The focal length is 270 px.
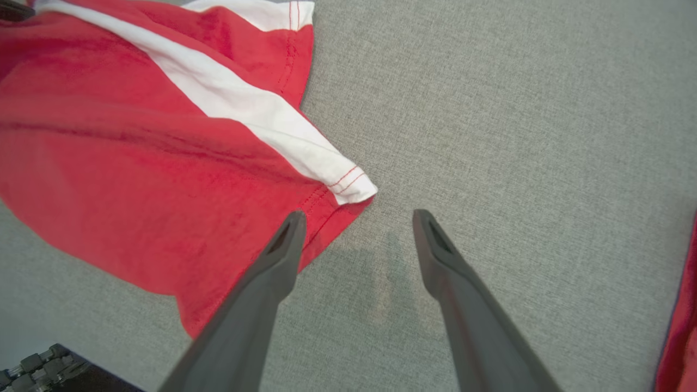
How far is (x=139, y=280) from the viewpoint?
0.156 meters

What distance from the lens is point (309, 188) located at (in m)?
0.161

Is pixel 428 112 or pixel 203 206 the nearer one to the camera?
pixel 203 206

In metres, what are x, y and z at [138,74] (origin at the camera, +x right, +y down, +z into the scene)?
(-0.133, -0.077, 0.167)

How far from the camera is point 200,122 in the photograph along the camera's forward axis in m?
0.143

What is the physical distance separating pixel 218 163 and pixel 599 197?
0.249 m

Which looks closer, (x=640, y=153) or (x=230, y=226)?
(x=230, y=226)

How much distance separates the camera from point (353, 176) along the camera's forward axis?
0.135 metres

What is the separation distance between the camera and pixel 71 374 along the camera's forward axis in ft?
0.578

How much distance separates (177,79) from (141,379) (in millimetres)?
199

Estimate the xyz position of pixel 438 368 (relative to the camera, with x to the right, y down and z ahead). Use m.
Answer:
(0.056, 0.107, 0.164)

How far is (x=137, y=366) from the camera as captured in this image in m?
0.172

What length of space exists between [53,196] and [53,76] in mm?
81

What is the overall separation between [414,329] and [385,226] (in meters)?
0.065

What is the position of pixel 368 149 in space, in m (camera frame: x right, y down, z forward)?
(0.014, -0.029, 0.176)

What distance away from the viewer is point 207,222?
158 millimetres

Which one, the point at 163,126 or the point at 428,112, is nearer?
the point at 163,126

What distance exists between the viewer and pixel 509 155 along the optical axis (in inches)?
7.01

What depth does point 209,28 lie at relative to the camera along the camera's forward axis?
0.172 meters

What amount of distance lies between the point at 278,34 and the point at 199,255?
15.0cm

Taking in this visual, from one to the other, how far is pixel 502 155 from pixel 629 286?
4.79 inches
